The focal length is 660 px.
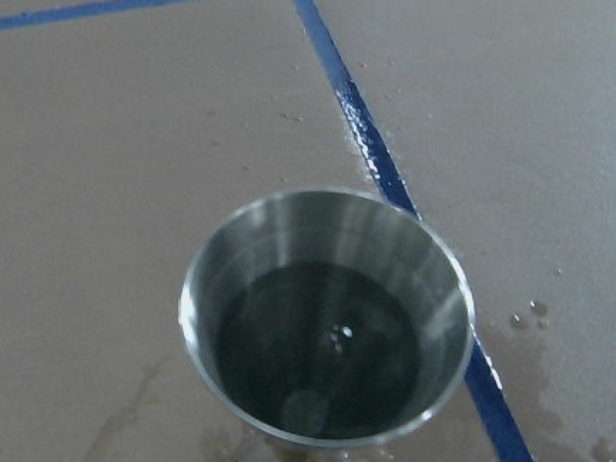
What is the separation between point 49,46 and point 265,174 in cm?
13.0

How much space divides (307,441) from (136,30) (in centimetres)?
26.9

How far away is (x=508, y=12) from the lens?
34.6 cm

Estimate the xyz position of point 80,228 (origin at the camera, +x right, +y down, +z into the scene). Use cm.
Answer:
(-8.9, -0.1, 25.5)

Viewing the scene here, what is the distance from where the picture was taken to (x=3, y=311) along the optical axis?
0.760ft

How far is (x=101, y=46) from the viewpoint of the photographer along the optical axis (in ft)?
1.04

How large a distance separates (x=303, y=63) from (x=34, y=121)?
0.407 feet

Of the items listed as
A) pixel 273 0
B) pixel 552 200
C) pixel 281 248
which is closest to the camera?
pixel 281 248

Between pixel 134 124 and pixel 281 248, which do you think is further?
pixel 134 124

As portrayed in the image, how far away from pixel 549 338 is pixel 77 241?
178mm

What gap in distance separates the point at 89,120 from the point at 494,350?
0.630 ft

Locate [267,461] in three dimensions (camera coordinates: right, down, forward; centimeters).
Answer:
(-1.3, 7.2, 20.3)

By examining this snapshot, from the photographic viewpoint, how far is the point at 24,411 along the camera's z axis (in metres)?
0.21

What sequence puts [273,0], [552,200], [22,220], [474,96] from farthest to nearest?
1. [273,0]
2. [474,96]
3. [552,200]
4. [22,220]

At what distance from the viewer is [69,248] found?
0.25 metres

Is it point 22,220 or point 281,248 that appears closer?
point 281,248

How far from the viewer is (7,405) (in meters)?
0.21

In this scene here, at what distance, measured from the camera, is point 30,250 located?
0.25m

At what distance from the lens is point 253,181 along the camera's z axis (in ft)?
0.90

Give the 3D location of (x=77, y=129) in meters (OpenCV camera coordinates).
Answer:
(-0.100, -0.044, 0.285)

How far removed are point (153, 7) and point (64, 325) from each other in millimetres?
179

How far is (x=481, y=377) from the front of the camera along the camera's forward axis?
228 mm
